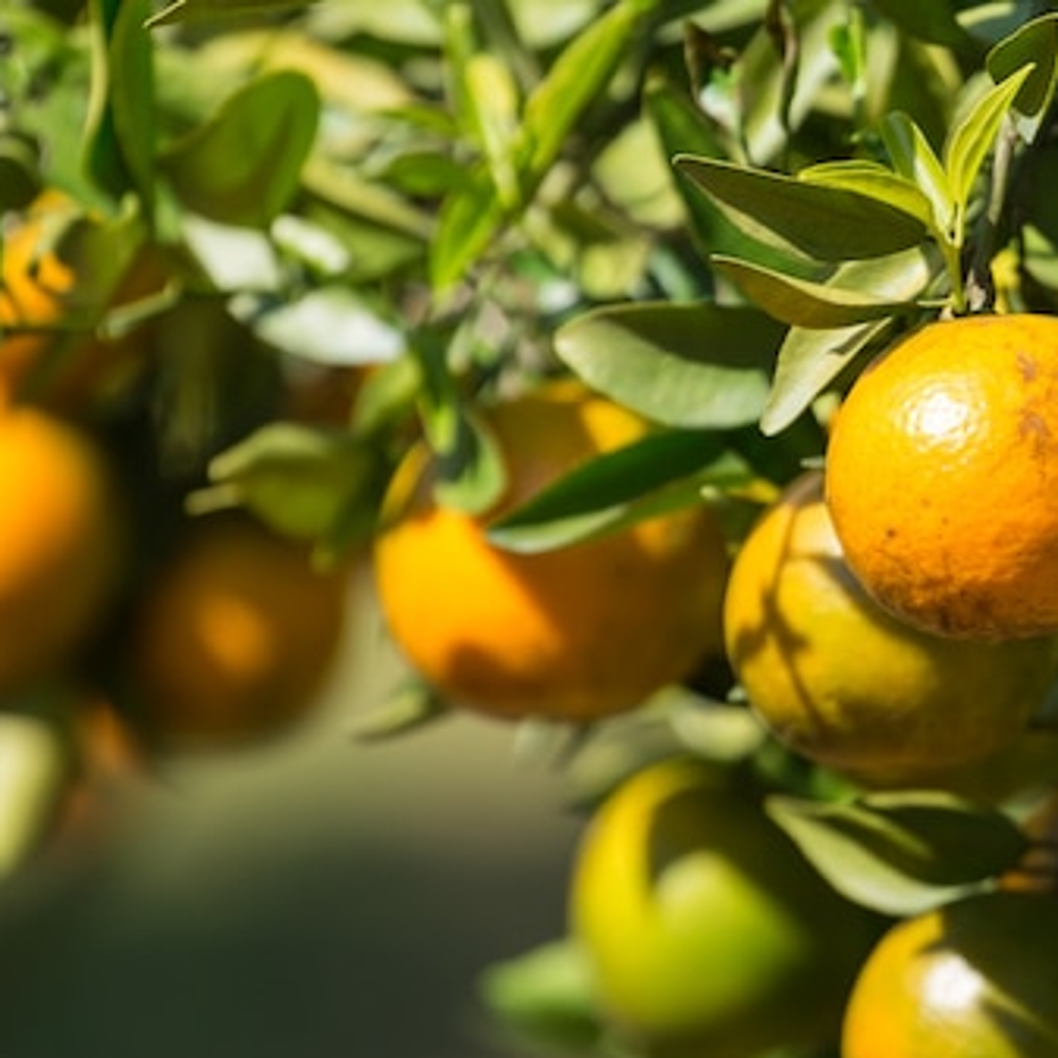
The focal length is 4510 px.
Camera-to-spot at (243, 280) range?
92.8 cm from the camera.
Between the ripe orange fruit at (550, 594) and the pointed leaf at (902, 846), what's the distance?
roughly 11.0 cm
Next, the distance between the spot at (243, 280) and the spot at (943, 183).
~21.7 cm
